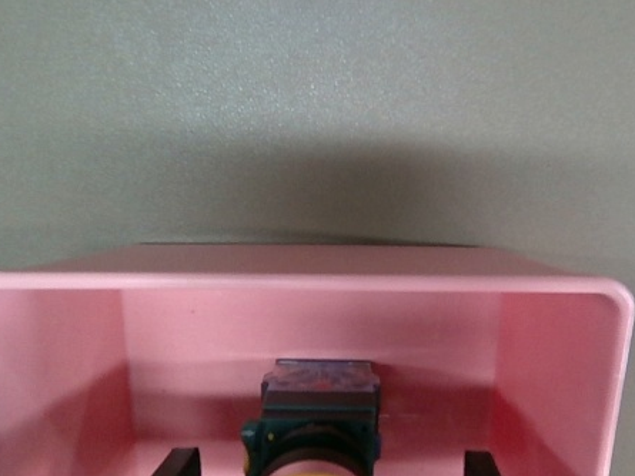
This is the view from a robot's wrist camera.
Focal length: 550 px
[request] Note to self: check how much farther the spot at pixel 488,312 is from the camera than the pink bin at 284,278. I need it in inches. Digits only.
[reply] 2.7
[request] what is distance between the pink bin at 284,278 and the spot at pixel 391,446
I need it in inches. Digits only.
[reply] 4.3
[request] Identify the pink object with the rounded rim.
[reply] It is an open plastic bin.
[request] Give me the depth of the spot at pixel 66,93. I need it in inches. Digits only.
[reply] 7.0
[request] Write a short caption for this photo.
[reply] A pink plastic bin with a dark object inside it, seen from above on a plain grey surface.
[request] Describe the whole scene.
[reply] A pink rectangular bin fills the lower part of the view, with a dark green and black object in the middle of it and two dark tips at the bottom edge. Above the bin is a plain, slightly speckled greyish surface with a soft shadow along the bin's rim.
